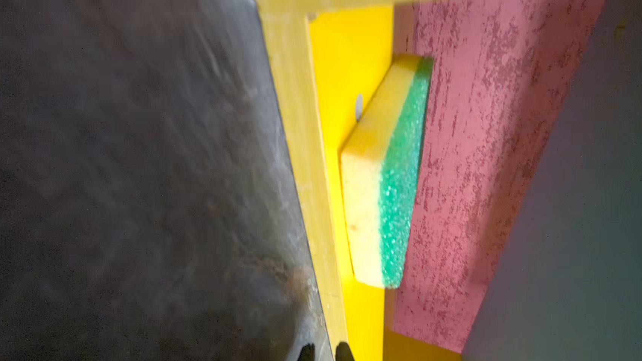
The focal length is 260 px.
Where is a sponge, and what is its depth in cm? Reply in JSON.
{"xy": [383, 149], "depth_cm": 8.5}
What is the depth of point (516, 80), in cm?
33.4
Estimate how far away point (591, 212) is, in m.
0.15
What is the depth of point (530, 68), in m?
0.32
